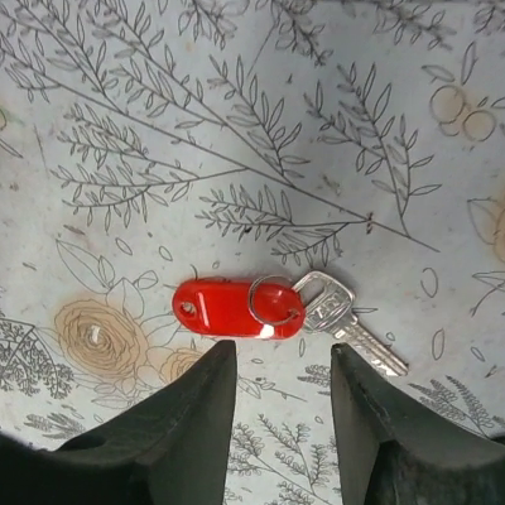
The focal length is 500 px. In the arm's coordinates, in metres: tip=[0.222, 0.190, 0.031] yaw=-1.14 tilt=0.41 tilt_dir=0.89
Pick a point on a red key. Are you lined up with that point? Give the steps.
Red key: at (208, 306)
Going straight down, the gripper lands at: (296, 315)
Error right in the image ≈ -0.031 m
Error up in the image ≈ 0.001 m
Image right, in the arm's axes = (cos(yaw), sin(yaw)) = (cos(-1.14), sin(-1.14)) = (0.418, -0.909)
Image up, in the arm's axes = (-sin(yaw), cos(yaw)) = (0.909, 0.418)
Move = error right × image right + error up × image up = -0.031 × (0.418, -0.909) + 0.001 × (0.909, 0.418) = (-0.012, 0.029) m
New position = tip + move = (0.222, 0.190) + (-0.012, 0.029) = (0.210, 0.219) m
Distance to move = √((-0.012)² + 0.029²) = 0.031 m
Lined up (within 0.02 m)? 0.031 ≥ 0.02, so no
